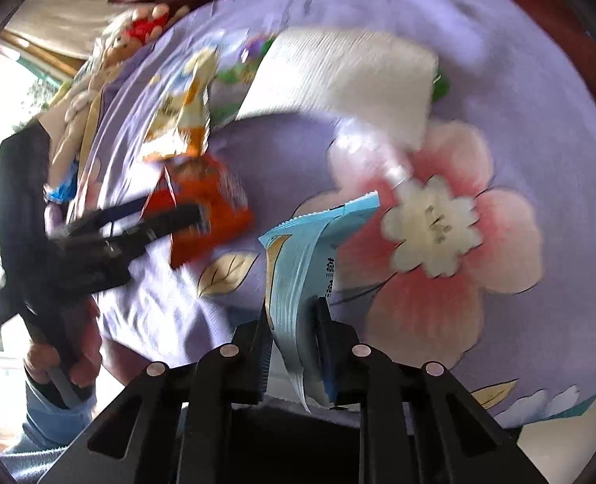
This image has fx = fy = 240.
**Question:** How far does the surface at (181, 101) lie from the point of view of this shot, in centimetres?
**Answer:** Somewhere near 22.0 centimetres.

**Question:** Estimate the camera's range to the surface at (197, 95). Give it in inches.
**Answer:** Around 6.8 inches.

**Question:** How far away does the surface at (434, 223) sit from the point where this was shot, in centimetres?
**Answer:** Its depth is about 13.1 centimetres.

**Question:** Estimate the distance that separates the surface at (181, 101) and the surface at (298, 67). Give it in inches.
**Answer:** It's about 6.3 inches.

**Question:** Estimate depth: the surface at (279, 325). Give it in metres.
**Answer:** About 0.099 metres from the camera.

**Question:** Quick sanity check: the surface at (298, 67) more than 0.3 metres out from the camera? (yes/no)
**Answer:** No.

